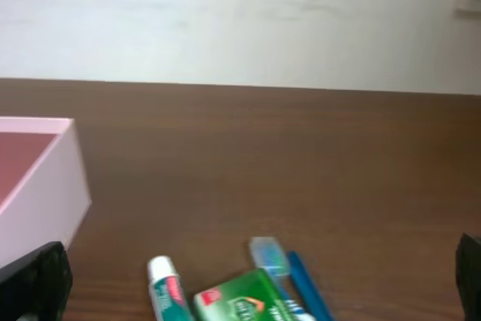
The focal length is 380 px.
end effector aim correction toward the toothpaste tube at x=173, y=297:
Left by 5 cm; down by 14 cm.
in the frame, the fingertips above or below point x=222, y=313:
Above.
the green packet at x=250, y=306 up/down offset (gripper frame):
Down by 14 cm.
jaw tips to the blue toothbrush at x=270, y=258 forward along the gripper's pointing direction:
16 cm.
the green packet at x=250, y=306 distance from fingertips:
17 cm.
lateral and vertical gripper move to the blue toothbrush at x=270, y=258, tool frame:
Right by 2 cm; down by 15 cm.
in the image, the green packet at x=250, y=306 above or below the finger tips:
Below.
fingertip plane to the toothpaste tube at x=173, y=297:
11 cm.
